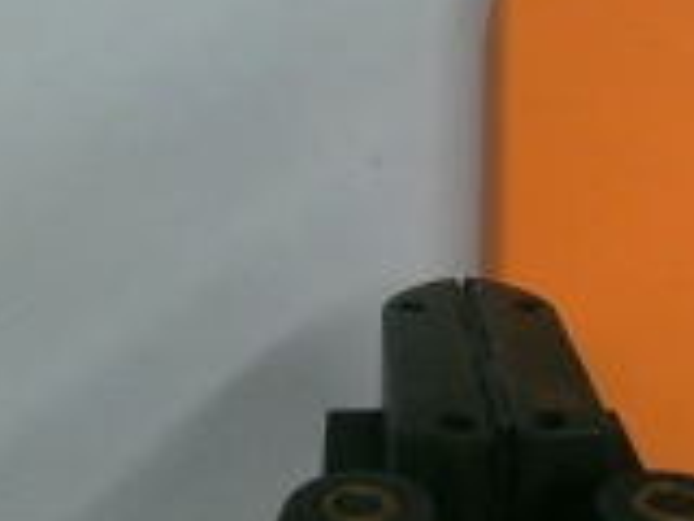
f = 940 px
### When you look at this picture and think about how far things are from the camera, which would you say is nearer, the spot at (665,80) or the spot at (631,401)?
The spot at (631,401).

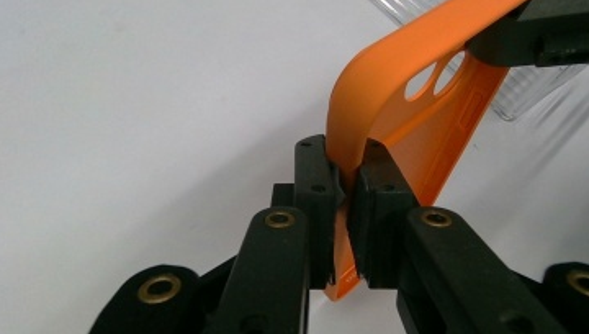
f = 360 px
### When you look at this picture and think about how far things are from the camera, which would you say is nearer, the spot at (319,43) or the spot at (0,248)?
The spot at (0,248).

